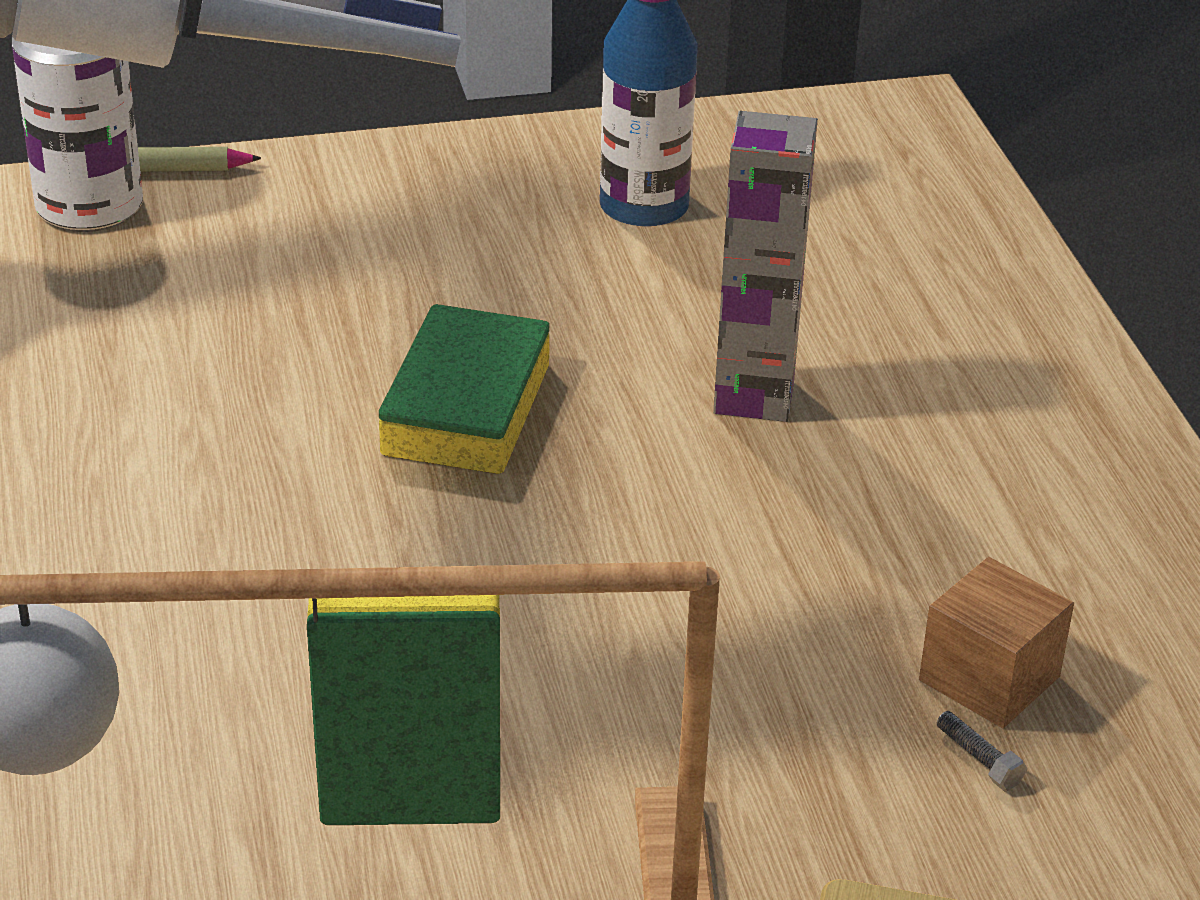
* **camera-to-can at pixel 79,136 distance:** 4.7 feet
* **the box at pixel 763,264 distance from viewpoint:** 4.2 feet
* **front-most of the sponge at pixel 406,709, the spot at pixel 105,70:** The sponge at pixel 406,709
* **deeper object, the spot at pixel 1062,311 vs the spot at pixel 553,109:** The spot at pixel 553,109
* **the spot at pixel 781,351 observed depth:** 4.3 feet
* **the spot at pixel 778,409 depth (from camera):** 4.4 feet
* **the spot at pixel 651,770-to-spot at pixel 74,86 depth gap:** 0.9 feet
